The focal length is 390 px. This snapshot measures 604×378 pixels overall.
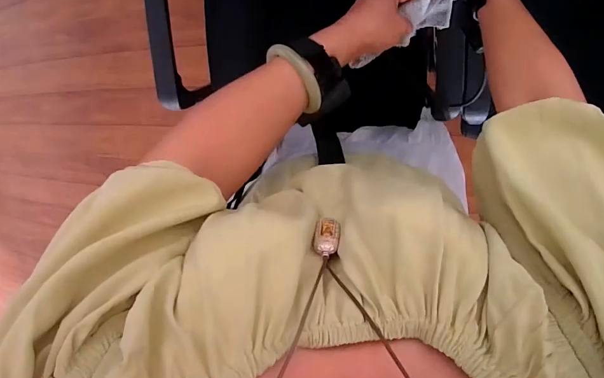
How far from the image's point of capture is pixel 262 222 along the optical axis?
0.231 meters

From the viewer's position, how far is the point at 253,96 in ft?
1.087

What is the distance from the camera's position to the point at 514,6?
331 mm

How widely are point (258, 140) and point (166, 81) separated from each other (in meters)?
0.427

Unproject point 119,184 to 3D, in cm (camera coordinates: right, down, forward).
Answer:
(-11.9, -0.1, 23.6)

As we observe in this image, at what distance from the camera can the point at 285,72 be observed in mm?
338

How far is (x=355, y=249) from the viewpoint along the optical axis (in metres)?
0.229

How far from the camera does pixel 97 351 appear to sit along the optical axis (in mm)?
161

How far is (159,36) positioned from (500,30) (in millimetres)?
572

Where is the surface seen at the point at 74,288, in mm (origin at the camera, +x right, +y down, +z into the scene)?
(-112, 52, 167)

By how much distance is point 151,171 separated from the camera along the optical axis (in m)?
0.252

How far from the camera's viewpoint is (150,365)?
0.155 metres

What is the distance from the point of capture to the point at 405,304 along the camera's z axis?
0.631 feet

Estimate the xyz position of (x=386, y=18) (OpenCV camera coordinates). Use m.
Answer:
(0.089, -0.173, 0.370)
